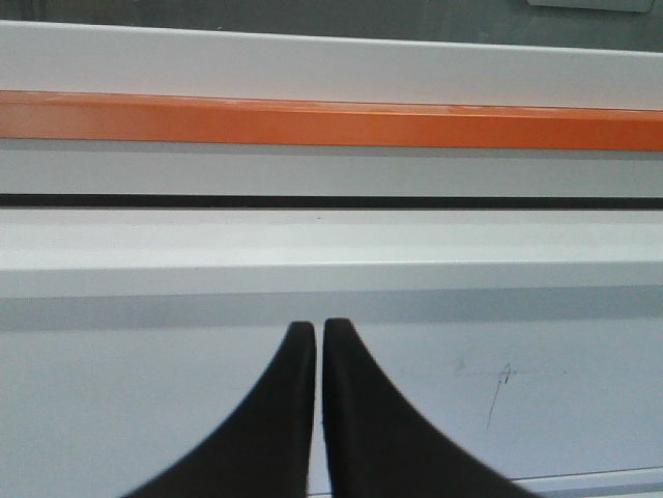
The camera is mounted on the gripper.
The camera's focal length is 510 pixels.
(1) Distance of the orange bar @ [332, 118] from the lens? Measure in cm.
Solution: 30.1
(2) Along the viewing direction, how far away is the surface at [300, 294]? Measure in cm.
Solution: 31.3
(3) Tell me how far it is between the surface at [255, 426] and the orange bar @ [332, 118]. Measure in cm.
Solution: 24.5
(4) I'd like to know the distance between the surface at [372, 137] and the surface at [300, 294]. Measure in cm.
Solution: 10.4
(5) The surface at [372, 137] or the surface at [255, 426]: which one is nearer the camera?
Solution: surface at [255, 426]
